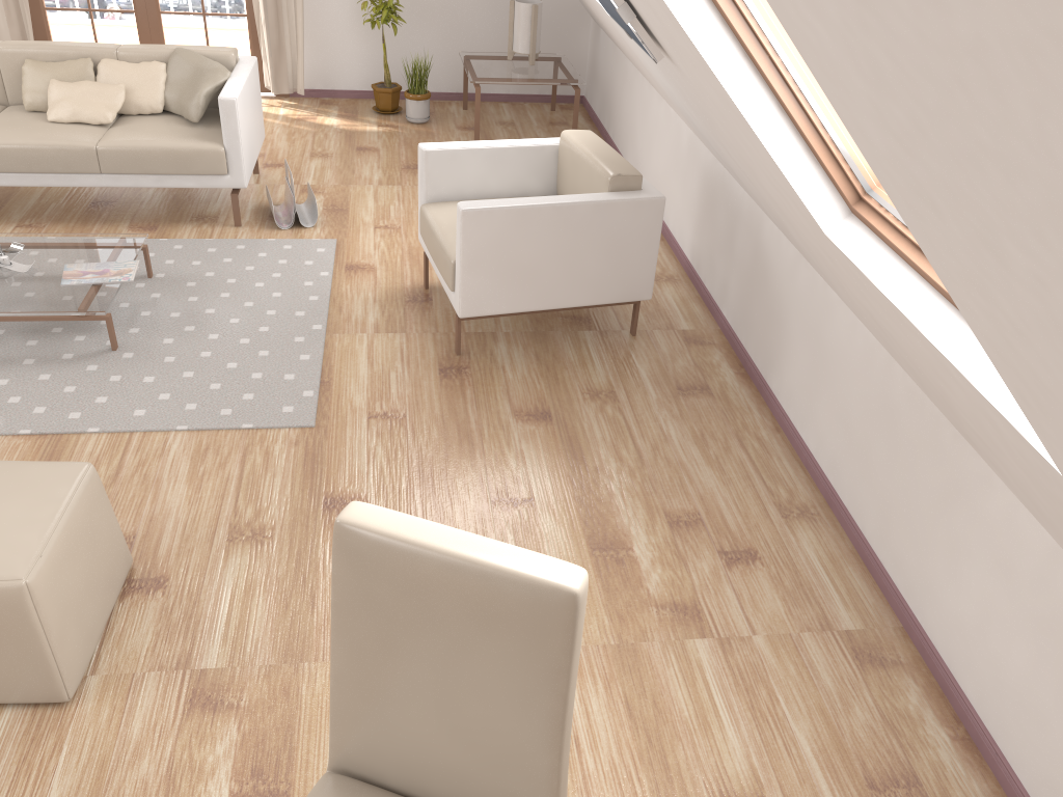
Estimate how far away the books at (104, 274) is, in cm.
364.6
